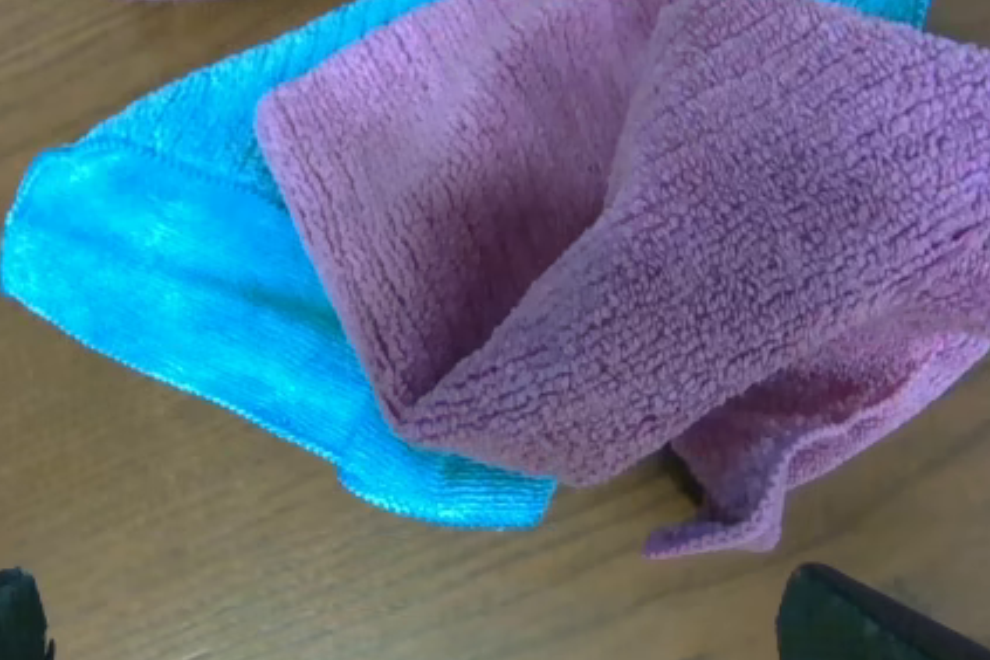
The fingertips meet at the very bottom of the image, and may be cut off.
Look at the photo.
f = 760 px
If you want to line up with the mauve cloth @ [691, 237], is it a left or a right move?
right

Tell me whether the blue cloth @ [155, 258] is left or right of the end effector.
left

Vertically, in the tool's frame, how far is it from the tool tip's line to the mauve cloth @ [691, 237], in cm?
3.1 centimeters up

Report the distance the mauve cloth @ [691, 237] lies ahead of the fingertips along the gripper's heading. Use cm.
6.6 centimeters

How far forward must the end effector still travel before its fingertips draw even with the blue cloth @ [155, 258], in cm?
15.9 centimeters

